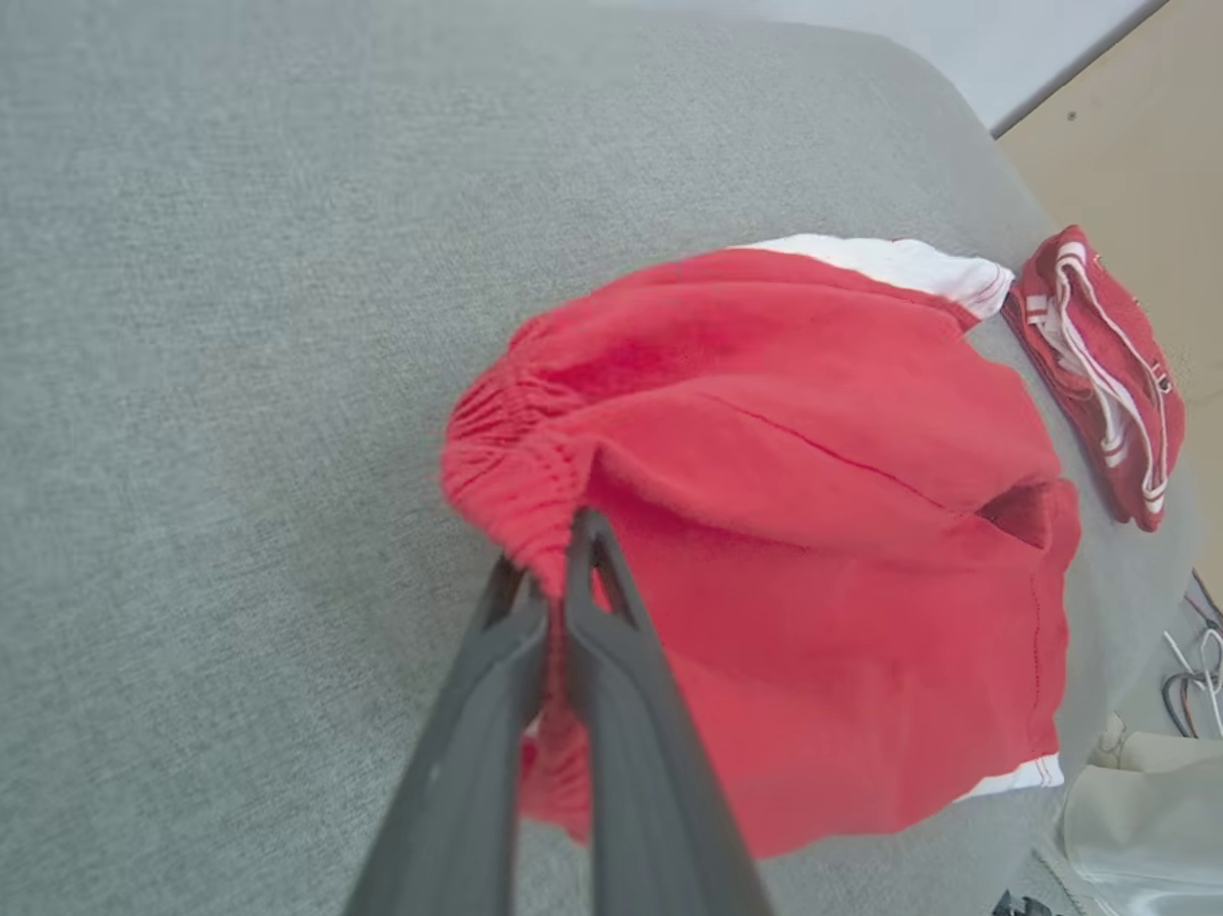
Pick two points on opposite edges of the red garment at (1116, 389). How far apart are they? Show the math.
Actual size: about 15.8 cm
Opposite edges: (1040, 249), (1167, 482)
Size in pixels = sqrt((1167 - 1040)^2 + (482 - 249)^2) = 265 px
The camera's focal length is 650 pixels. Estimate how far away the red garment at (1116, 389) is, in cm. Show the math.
Distance = focal length * actual size / size in pixels = 650 * 15.8 / 265 = 38.8 cm
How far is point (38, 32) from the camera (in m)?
0.21
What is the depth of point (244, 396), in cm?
18.1
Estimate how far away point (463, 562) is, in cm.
18.9
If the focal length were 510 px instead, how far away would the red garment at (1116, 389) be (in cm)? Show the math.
Distance = focal length * actual size / size in pixels = 510 * 15.8 / 265 = 30.4 cm
